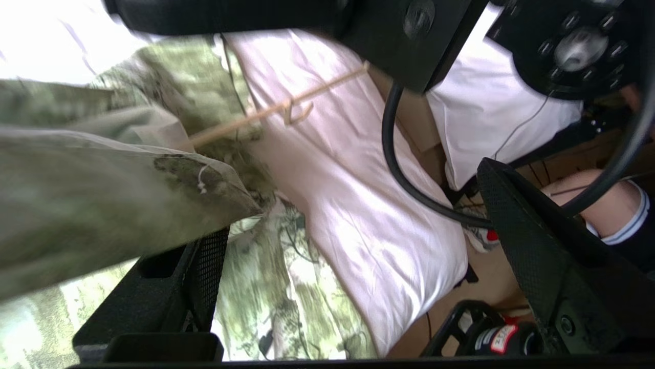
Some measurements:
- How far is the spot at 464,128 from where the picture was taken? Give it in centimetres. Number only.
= 103.9
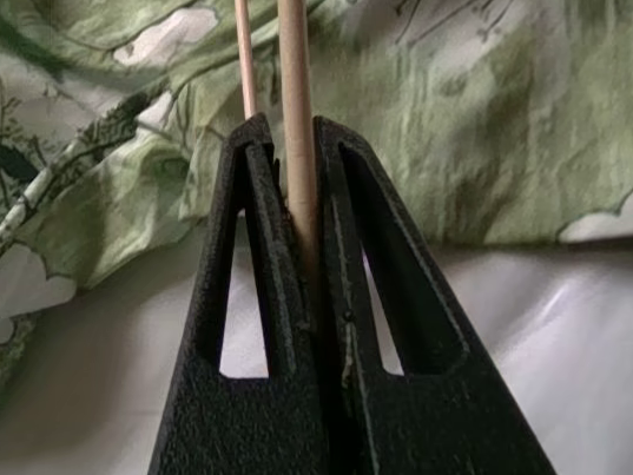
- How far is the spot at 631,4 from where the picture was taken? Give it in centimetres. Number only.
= 25.3
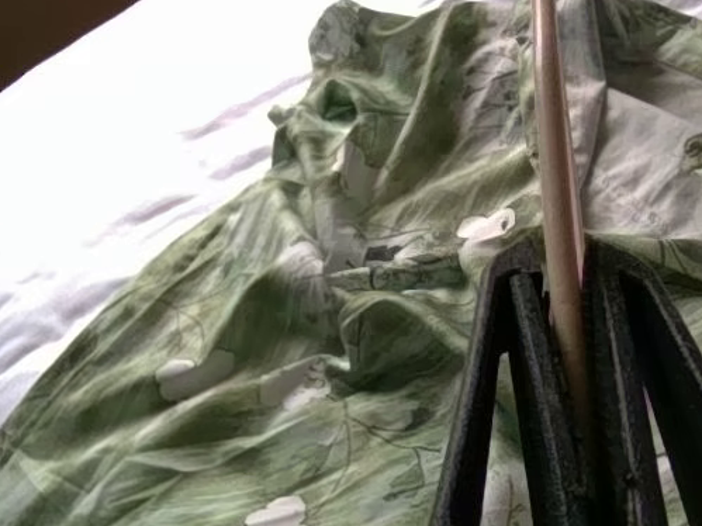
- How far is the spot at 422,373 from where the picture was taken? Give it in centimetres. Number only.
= 46.0
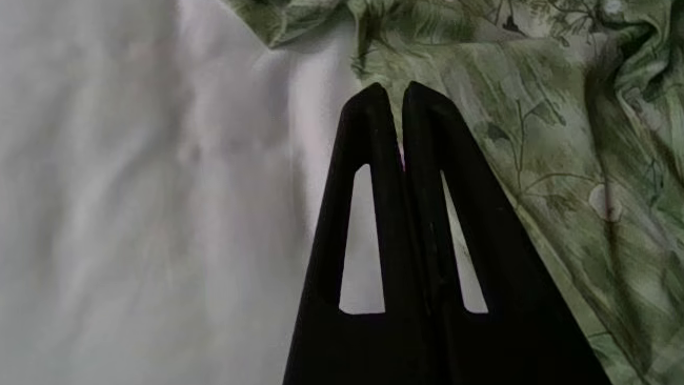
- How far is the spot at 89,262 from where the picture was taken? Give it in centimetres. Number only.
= 34.5
